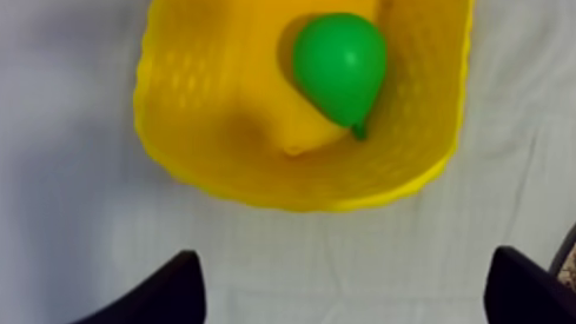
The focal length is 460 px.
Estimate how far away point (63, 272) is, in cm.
35.7
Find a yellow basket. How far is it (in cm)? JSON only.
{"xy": [192, 133], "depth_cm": 29.4}
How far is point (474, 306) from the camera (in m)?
0.387
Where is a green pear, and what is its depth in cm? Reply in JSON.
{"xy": [341, 66], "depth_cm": 29.7}
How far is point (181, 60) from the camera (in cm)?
28.9
